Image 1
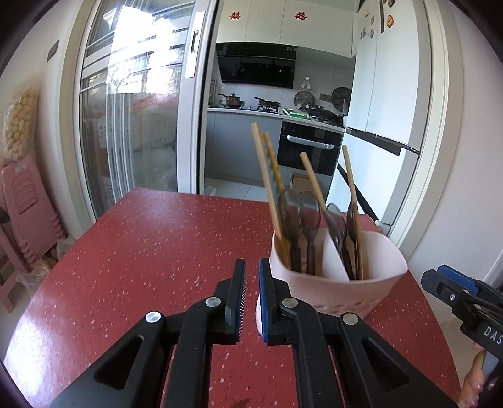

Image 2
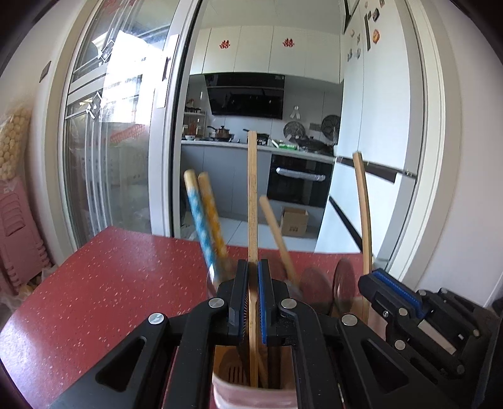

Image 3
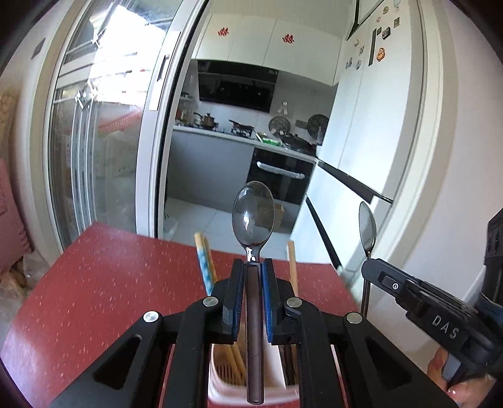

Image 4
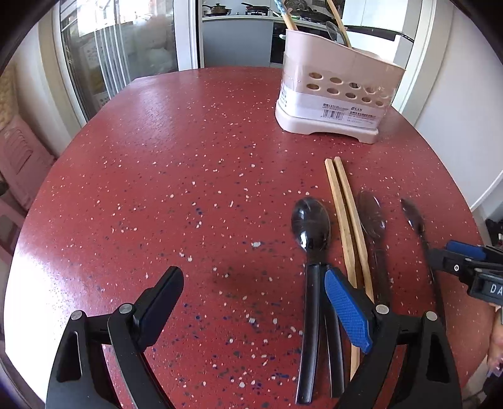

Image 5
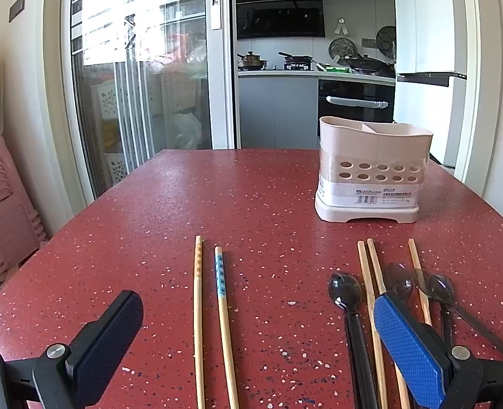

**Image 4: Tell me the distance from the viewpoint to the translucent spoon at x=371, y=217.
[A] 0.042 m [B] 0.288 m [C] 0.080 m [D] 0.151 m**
D

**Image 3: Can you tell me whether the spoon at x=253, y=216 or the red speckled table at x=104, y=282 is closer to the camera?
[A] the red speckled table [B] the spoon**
B

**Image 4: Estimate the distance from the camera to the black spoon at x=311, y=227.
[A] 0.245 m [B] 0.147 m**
B

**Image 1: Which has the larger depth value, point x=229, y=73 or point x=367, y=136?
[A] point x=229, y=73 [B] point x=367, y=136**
A

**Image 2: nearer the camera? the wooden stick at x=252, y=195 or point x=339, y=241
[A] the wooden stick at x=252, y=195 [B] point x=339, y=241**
A

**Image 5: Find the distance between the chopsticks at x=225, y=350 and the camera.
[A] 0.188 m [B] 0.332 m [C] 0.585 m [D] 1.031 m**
A

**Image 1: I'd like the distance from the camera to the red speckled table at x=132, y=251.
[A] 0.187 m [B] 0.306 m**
B

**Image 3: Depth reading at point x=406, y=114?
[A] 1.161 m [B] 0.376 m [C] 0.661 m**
B

